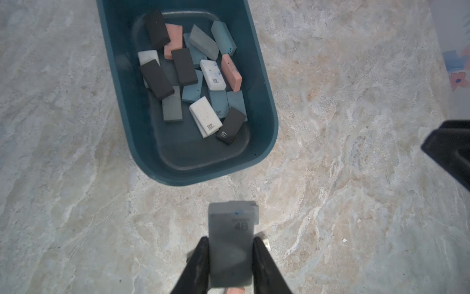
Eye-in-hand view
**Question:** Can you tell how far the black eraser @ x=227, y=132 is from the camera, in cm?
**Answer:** 23.2 centimetres

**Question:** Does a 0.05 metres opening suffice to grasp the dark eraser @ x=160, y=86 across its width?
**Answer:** yes

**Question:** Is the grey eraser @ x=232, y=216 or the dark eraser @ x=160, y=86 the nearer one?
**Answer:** the grey eraser

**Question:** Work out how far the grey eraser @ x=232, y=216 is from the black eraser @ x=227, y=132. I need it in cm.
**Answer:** 15.7 centimetres

